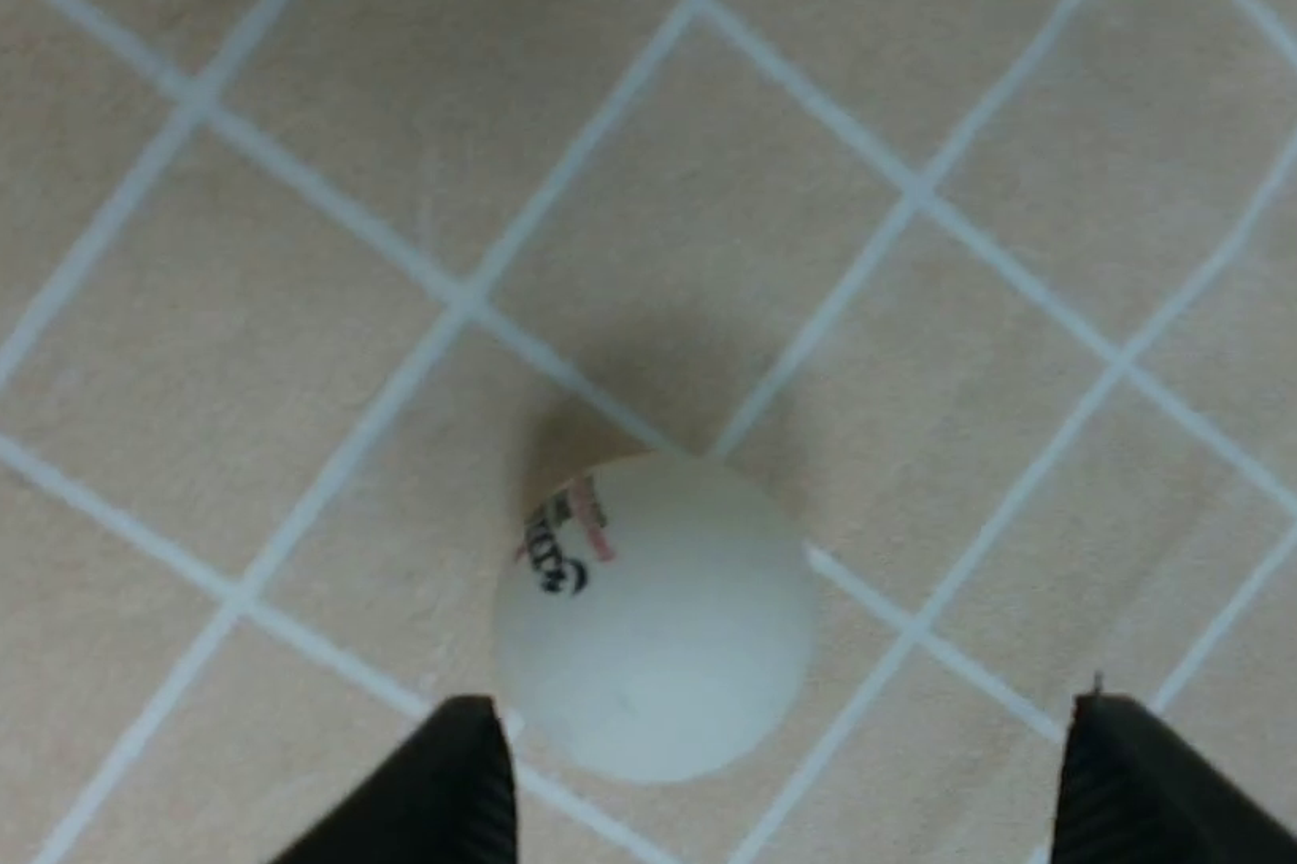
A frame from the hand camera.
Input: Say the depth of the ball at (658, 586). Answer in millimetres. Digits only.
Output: 158
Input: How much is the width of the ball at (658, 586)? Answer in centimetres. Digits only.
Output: 3.7
